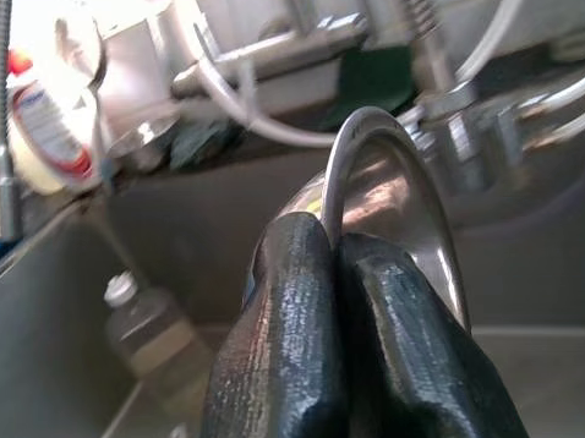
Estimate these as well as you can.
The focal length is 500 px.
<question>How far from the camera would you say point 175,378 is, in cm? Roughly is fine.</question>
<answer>Approximately 52 cm.</answer>
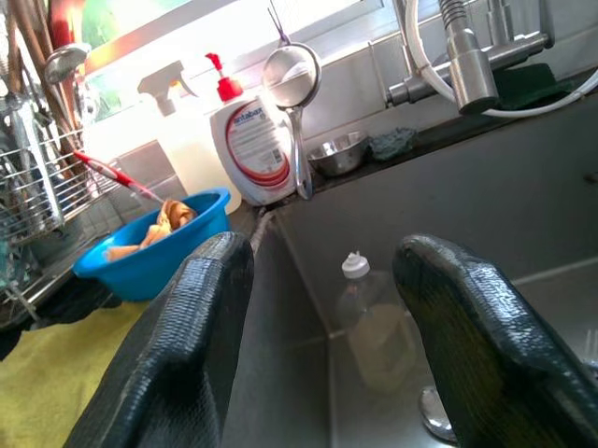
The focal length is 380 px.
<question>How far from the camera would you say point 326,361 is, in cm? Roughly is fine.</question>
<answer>Approximately 49 cm.</answer>
